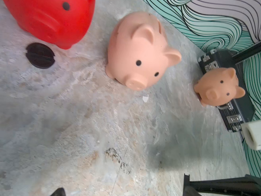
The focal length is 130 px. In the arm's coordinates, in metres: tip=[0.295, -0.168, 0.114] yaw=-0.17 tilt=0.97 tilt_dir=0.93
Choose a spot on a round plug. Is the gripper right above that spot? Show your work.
Round plug: at (40, 55)
Going straight down, the gripper lands at: (79, 181)
Offset right in the image ≈ -0.076 m
Offset up in the image ≈ 0.156 m
Image right, in the arm's axes = (cos(yaw), sin(yaw)) = (cos(-0.17), sin(-0.17)) = (0.986, -0.169)
Image up, in the arm's axes = (-sin(yaw), cos(yaw)) = (0.169, 0.986)
Move = offset right * image right + offset up * image up = -0.076 * (0.986, -0.169) + 0.156 * (0.169, 0.986) = (-0.049, 0.167) m
Goal = tip + move = (0.295, -0.168) + (-0.049, 0.167) = (0.246, -0.001) m
Length of the move = sqrt((-0.049)^2 + 0.167^2) = 0.174 m
Lined up (within 0.02 m)? 0.174 >= 0.02, so no
